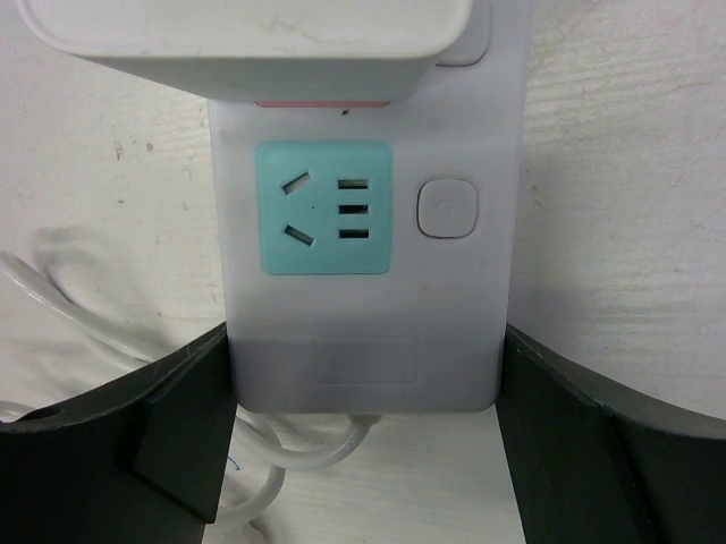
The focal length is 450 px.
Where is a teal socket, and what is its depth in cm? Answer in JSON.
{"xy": [326, 192], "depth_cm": 11.3}
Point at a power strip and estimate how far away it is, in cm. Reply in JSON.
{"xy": [366, 218], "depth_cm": 11.5}
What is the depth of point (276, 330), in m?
0.123
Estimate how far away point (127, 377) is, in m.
0.096
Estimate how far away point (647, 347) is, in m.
0.139
